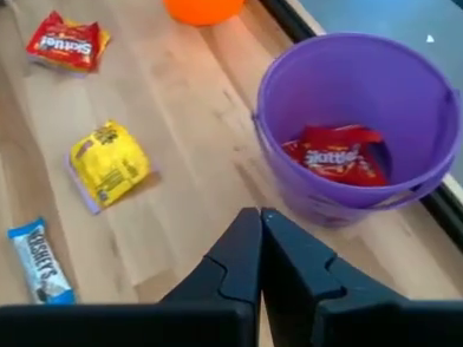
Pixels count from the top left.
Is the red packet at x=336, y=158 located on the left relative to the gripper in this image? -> no
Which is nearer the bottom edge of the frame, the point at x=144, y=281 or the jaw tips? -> the point at x=144, y=281
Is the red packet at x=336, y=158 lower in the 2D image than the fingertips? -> no
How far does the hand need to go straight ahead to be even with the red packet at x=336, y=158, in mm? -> 239 mm
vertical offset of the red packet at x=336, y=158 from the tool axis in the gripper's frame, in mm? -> down 70 mm
